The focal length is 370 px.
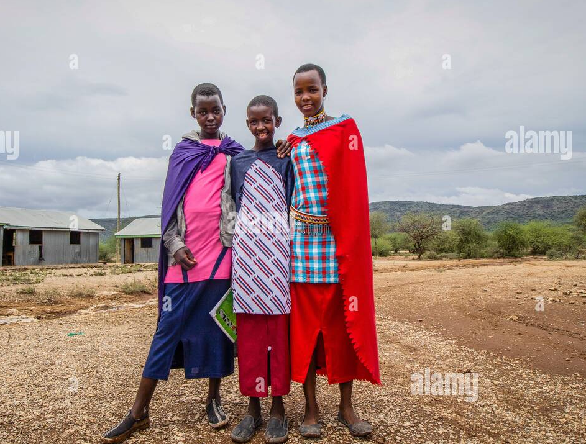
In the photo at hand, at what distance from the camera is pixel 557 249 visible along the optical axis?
2818 cm

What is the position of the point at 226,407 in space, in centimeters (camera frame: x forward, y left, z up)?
(295, 56, -156)

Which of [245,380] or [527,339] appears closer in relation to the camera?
[245,380]

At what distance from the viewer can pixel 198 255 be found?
8.42 feet

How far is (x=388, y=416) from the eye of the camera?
2.79 metres

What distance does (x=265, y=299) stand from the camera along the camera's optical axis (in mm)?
2390

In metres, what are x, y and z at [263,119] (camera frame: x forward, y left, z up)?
(2.66, 0.22, 0.72)

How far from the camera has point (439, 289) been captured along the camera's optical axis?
963cm

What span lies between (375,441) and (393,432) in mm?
213

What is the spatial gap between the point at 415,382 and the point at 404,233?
36000mm

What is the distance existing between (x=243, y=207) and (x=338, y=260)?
74cm

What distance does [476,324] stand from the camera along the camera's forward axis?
6103mm

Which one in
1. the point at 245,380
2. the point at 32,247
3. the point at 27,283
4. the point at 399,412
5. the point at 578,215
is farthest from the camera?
the point at 578,215

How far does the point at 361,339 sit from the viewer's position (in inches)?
94.7

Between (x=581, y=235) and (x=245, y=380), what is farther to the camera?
(x=581, y=235)

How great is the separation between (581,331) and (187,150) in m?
5.85

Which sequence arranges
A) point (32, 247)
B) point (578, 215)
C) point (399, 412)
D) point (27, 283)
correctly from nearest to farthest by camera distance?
point (399, 412) → point (27, 283) → point (32, 247) → point (578, 215)

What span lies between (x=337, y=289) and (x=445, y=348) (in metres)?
3.14

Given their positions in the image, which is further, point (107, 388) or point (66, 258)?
point (66, 258)

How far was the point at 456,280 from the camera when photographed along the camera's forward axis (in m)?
11.4

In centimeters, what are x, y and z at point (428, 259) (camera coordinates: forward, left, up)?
(2793, -981, -281)

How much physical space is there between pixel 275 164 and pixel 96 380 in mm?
2827

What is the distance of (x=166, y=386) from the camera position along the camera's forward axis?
3401 millimetres
